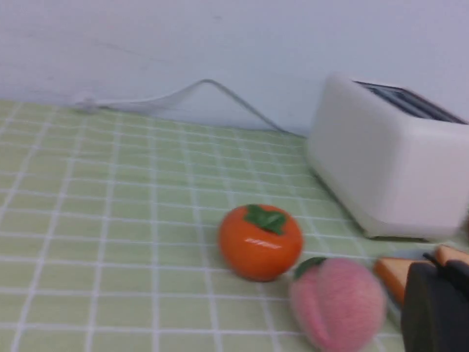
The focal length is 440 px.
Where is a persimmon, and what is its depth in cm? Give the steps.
Position in the image: (259, 236)
Edges: (218, 242), (303, 242)
Apparent size = 303 - 218 = 85 px
Physical size ~ 8.1 cm
Depth = focal length * physical size / apparent size = 440 * 8.1 / 85 = 41.9 cm
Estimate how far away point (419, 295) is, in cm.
10.3
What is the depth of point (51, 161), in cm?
54.0
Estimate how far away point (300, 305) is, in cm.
35.0
